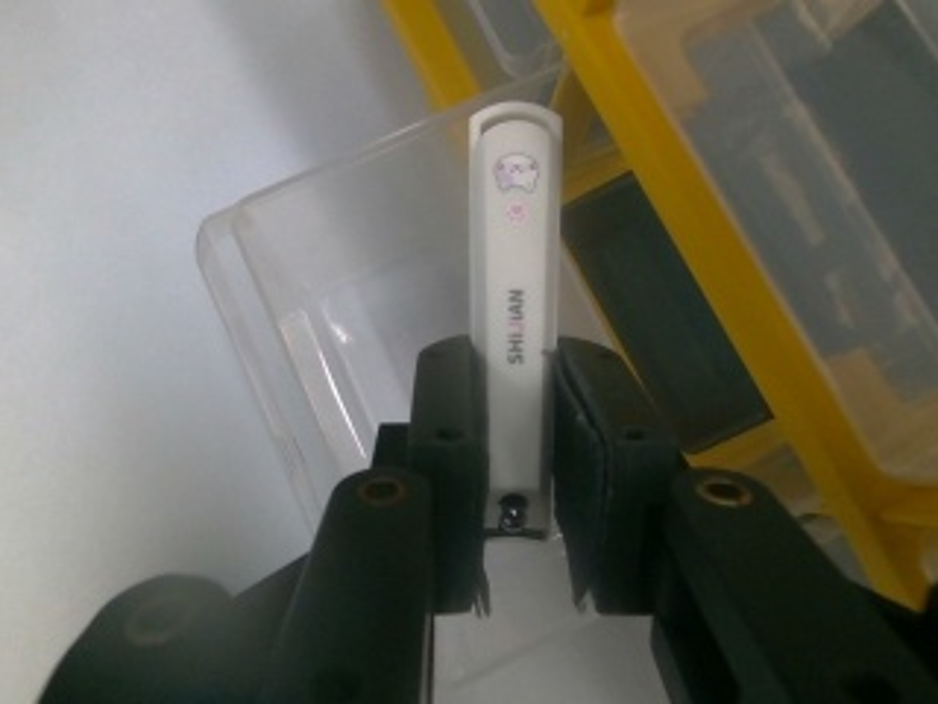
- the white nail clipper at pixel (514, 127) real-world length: 6 centimeters
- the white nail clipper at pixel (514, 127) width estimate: 1 centimeter
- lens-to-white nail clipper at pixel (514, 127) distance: 9 centimeters
